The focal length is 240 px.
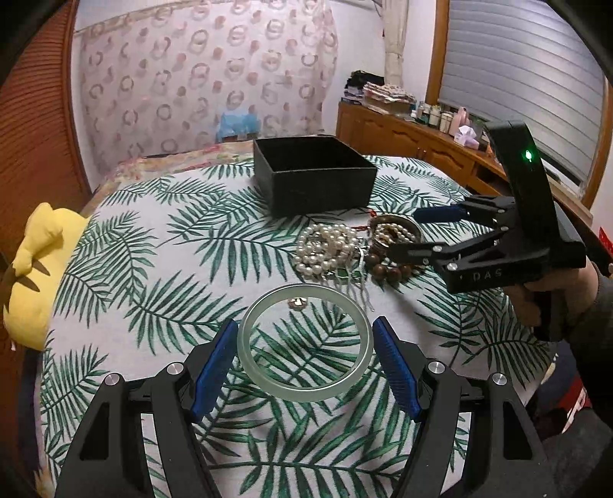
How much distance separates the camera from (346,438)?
114mm

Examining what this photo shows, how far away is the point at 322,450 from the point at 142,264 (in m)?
0.22

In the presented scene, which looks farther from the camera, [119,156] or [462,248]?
[119,156]

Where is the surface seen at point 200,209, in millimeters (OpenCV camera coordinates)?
(-130, -63, 265)

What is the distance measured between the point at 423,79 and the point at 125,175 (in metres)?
2.30

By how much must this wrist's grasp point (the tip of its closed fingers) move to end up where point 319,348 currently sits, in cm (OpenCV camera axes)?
(1.0, 2.7, 2.8)

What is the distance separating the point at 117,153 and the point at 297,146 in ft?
7.04

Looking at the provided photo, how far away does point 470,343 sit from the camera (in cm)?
16.3

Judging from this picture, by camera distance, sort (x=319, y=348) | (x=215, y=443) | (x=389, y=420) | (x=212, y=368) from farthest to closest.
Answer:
(x=319, y=348) > (x=389, y=420) > (x=215, y=443) > (x=212, y=368)

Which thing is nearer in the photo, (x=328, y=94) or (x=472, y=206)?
(x=472, y=206)

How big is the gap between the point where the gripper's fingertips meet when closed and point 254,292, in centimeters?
7.2

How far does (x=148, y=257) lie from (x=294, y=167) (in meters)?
0.24

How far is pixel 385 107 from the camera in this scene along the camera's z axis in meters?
1.47

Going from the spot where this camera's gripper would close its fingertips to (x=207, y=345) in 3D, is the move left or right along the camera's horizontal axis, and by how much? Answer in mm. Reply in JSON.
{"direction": "left", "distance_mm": 40}

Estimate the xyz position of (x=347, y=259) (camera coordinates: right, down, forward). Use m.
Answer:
(0.037, -0.002, 0.209)

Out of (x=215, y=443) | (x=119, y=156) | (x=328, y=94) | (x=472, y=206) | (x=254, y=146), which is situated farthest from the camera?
(x=328, y=94)

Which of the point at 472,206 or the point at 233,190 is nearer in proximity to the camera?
the point at 472,206

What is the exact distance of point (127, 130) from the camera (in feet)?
4.41

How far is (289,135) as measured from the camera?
1996mm

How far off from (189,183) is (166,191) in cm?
3.7

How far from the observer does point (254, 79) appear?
1546 millimetres

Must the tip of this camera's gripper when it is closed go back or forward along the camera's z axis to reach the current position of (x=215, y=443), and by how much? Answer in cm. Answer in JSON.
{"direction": "back", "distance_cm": 2.9}

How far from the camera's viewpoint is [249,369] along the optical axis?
106mm

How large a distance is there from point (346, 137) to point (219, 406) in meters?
2.33

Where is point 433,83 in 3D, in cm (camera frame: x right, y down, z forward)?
(104.7, -146.3, 132.0)

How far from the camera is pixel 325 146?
0.34m

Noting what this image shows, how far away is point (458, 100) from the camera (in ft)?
4.05
